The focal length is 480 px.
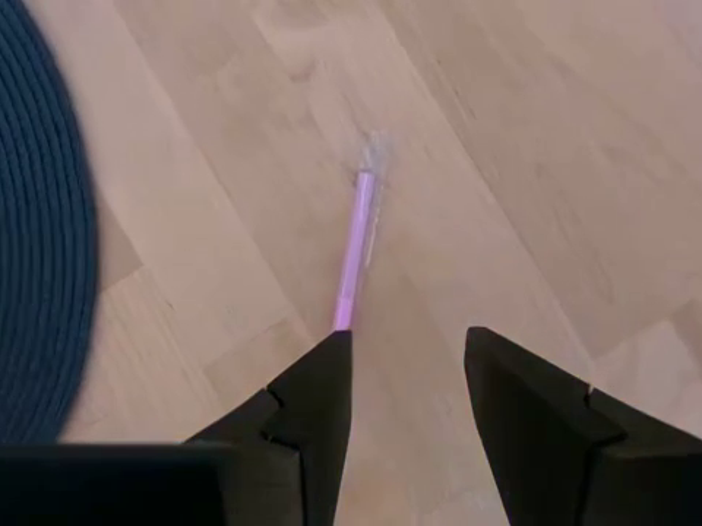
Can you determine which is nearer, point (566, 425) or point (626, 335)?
point (566, 425)

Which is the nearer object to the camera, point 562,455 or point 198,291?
point 562,455

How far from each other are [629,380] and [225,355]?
0.16m

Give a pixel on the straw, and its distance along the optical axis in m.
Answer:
[353, 252], 0.191 m

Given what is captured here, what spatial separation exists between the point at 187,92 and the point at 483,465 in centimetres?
19.4

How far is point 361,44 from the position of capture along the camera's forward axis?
190 millimetres

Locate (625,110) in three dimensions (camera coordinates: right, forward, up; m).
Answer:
(0.106, 0.180, 0.059)

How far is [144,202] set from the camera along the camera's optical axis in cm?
19.9

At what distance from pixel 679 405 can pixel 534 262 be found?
0.08m

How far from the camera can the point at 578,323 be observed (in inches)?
7.20

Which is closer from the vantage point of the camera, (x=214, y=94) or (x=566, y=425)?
(x=566, y=425)

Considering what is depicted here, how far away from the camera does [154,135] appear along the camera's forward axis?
0.20 m

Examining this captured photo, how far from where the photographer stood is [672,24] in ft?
0.58

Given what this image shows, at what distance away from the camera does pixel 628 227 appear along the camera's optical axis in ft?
0.59

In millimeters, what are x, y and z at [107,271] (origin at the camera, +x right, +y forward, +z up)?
(-103, 201, -3)

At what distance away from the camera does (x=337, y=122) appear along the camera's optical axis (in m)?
0.19

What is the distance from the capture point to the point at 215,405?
19.7 centimetres

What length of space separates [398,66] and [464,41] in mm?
28
